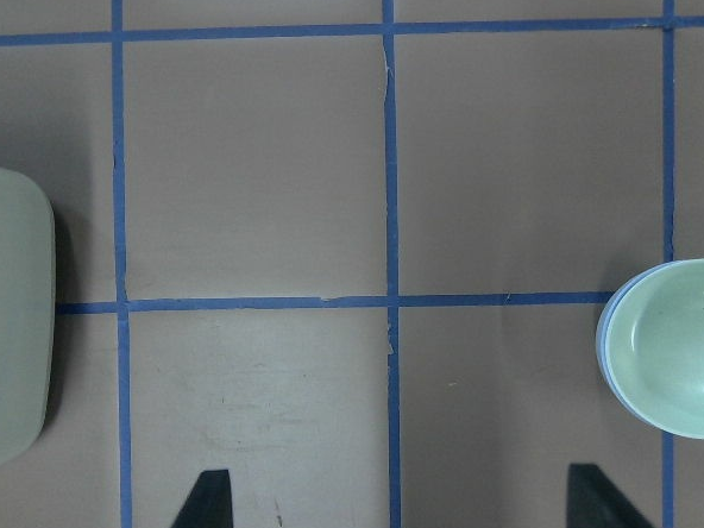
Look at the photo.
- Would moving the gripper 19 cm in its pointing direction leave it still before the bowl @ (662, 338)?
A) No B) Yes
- B
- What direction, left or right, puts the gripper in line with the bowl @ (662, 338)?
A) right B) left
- A
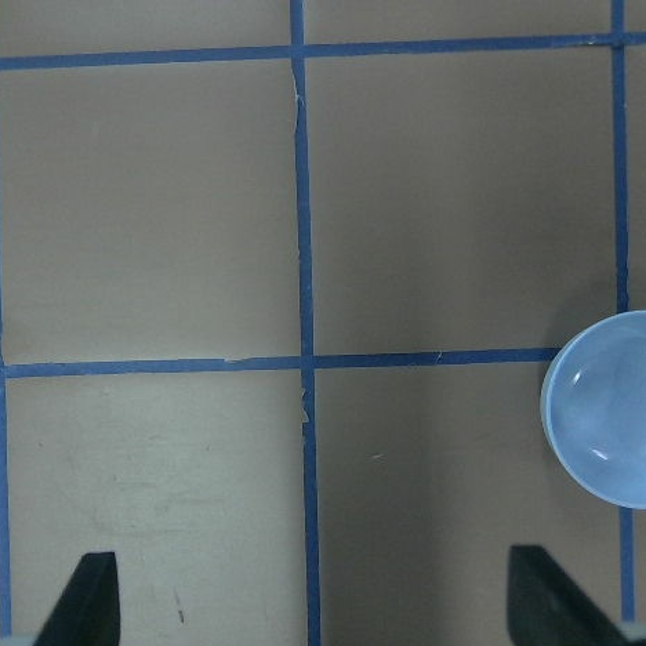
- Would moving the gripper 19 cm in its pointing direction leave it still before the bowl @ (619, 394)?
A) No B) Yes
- B
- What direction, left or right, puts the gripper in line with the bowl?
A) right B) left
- A
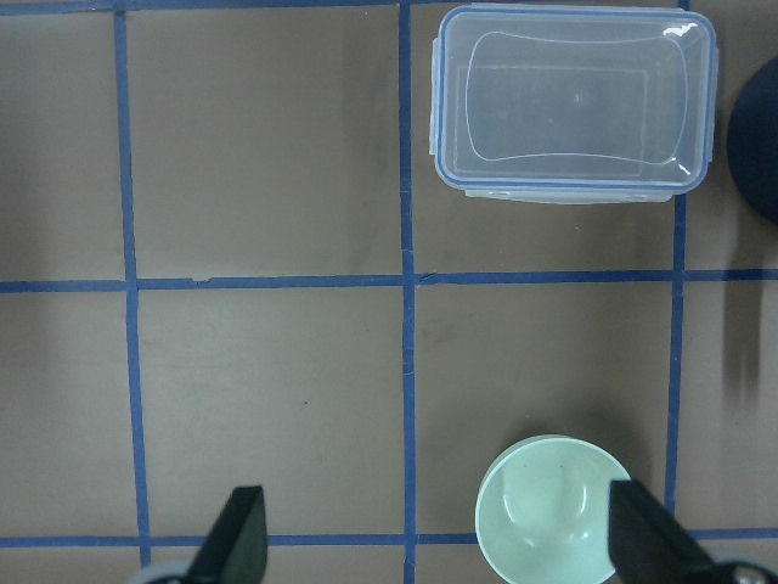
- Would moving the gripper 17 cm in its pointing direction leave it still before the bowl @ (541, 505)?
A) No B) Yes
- B
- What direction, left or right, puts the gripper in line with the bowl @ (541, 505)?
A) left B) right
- B
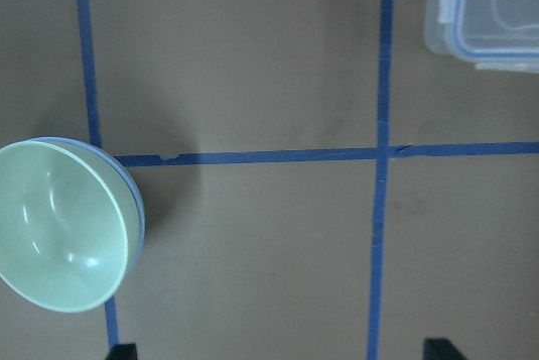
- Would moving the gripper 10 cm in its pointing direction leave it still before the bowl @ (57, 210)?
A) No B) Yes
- B
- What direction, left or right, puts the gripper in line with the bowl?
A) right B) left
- B
